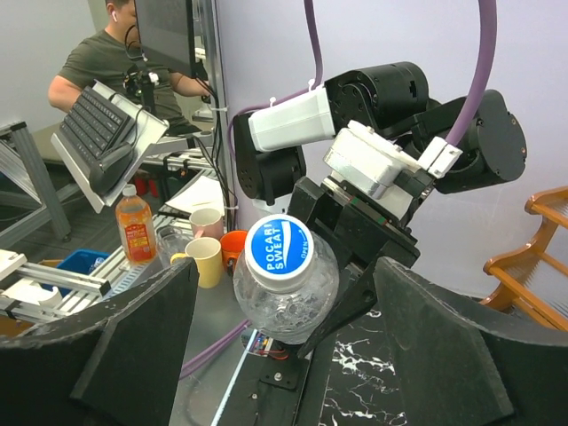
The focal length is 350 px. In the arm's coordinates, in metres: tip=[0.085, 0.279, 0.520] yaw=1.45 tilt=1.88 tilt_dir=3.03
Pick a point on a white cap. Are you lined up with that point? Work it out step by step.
White cap: at (279, 244)
Where the gripper would land if lowered straight down: (283, 262)
Offset right in the image ≈ -0.002 m
Offset up in the image ≈ 0.002 m
Image right, in the arm's axes = (cos(yaw), sin(yaw)) = (cos(1.45), sin(1.45)) = (0.121, 0.993)
Image up, in the arm's axes = (-sin(yaw), cos(yaw)) = (-0.993, 0.121)
Move = offset right * image right + offset up * image up = -0.002 * (0.121, 0.993) + 0.002 * (-0.993, 0.121) = (-0.002, -0.002) m
New position = tip + move = (0.085, 0.279) + (-0.002, -0.002) = (0.083, 0.277) m
Length of the move = sqrt((-0.002)^2 + (-0.002)^2) = 0.003 m
Lined up (within 0.02 m)? 0.003 < 0.02, so yes
